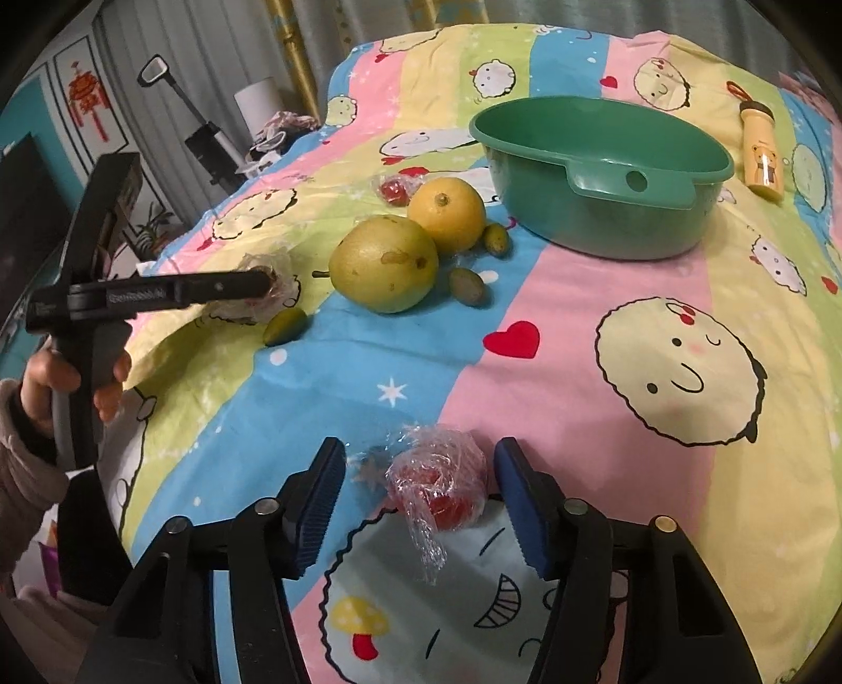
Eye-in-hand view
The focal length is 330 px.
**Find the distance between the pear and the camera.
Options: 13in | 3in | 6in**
6in

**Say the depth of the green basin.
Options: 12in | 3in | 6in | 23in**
6in

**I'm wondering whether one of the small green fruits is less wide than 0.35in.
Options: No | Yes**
No

